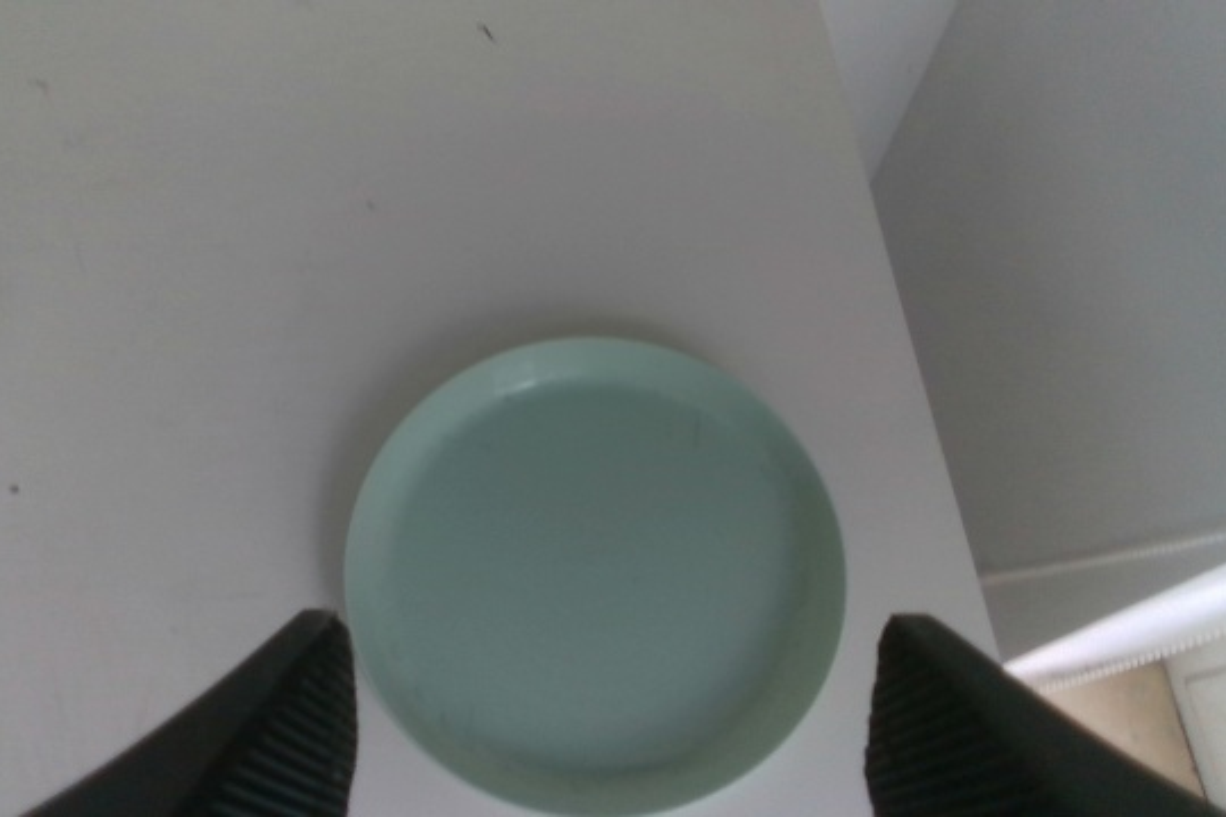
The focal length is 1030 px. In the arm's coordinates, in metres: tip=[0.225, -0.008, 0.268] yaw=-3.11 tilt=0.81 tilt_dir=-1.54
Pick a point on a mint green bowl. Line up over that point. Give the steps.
Mint green bowl: pixel (598, 575)
Where the gripper would land: below the image
Error right in the image ≈ 0.007 m
Error up in the image ≈ 0.092 m
Image right, in the arm's axes = (cos(yaw), sin(yaw)) = (cos(-3.11), sin(-3.11)) = (-1.000, -0.032)
Image up, in the arm's axes = (-sin(yaw), cos(yaw)) = (0.032, -1.000)
Move = error right * image right + error up * image up = 0.007 * (-1.000, -0.032) + 0.092 * (0.032, -1.000) = (-0.004, -0.092) m
Target = tip + move = (0.225, -0.008) + (-0.004, -0.092) = (0.221, -0.100) m
Distance to move = sqrt((-0.004)^2 + (-0.092)^2) = 0.092 m
Lined up before moving (within 0.02 m)? 0.092 >= 0.02, so no
